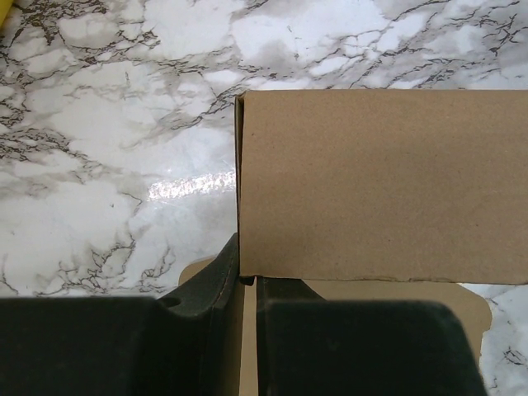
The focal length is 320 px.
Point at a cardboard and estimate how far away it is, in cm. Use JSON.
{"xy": [382, 185], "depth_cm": 10.0}
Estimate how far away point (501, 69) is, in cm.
19.3
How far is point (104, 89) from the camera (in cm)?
21.0
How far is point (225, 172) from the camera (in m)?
0.206
